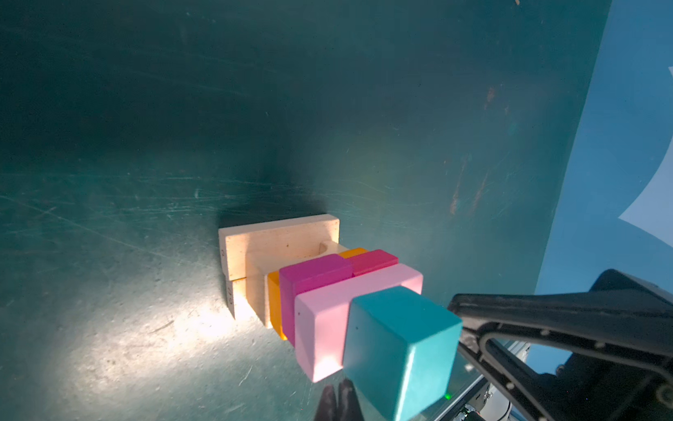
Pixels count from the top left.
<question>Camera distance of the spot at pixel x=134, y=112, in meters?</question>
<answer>About 0.123 meters.</answer>
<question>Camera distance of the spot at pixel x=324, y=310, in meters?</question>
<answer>About 0.096 meters.</answer>
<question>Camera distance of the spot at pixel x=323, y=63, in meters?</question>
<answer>About 0.172 meters.</answer>
